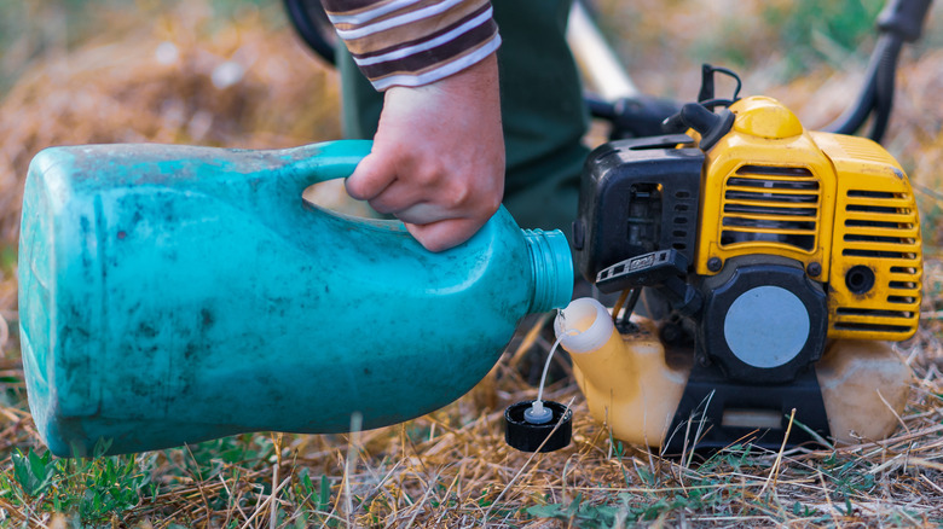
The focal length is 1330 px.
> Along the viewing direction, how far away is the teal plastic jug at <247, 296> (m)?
0.703 metres
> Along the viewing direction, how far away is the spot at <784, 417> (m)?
0.806 metres
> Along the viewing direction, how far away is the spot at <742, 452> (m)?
0.800 metres
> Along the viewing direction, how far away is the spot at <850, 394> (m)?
0.809 metres
